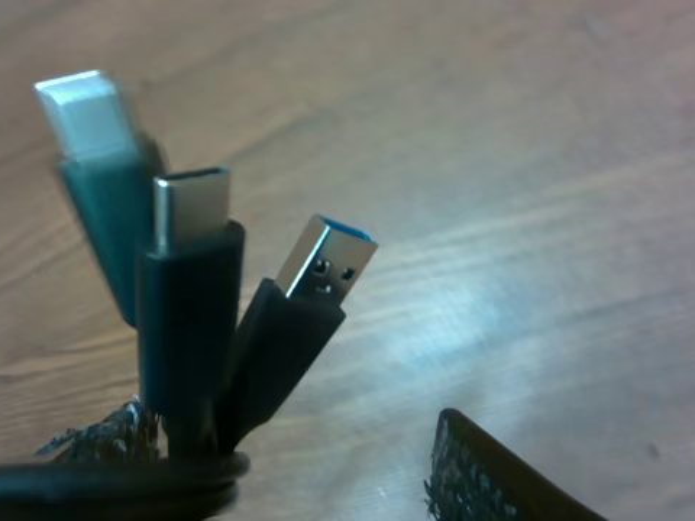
Looking at this photo, what's the depth of the surface at (x=161, y=265)? Roughly is fine. Answer: 72 millimetres
What's the z-distance of the surface at (x=364, y=119) from the camera? Roughly is fine. Answer: 334 millimetres
What's the range from the camera to the surface at (x=620, y=300)? Roughly is fine. Answer: 267 millimetres
